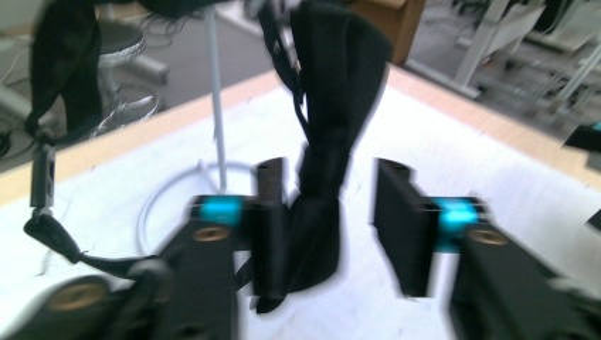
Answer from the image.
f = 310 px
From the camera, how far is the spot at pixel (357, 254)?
27 centimeters
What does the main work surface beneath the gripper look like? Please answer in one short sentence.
It is a white tabletop with a light wood-coloured edge.
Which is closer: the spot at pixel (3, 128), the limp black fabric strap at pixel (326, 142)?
the limp black fabric strap at pixel (326, 142)
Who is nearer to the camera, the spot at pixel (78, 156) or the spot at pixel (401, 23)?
the spot at pixel (78, 156)
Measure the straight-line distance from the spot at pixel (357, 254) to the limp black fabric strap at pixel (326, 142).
19 centimeters
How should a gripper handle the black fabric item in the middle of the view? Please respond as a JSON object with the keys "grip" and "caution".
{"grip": "Pinch the fabric firmly between both fingers", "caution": "Move slowly so that the loose ends do not snag on nearby objects"}
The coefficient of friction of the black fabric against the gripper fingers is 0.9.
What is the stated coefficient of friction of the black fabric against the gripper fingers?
It is 0.9.
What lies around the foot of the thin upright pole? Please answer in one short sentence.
A thin ring-shaped loop lies around the foot of the pole.
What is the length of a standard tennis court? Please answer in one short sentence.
A standard tennis court is about 23.77 metres long.
